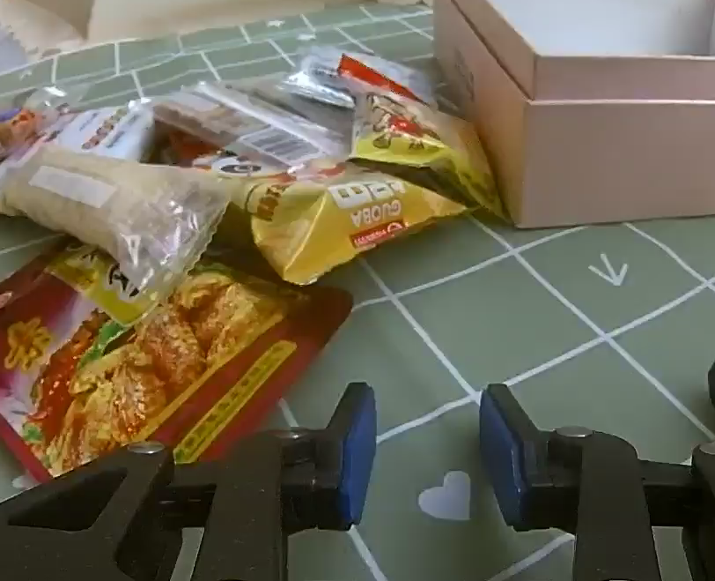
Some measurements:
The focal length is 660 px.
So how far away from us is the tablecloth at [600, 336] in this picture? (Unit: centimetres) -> 19cm
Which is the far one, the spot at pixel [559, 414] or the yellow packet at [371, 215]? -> the yellow packet at [371, 215]
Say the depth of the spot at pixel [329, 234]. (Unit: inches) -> 8in
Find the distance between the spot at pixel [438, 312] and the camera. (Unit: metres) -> 0.21m
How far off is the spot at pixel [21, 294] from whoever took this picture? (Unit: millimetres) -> 203mm
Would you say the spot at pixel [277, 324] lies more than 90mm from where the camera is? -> yes
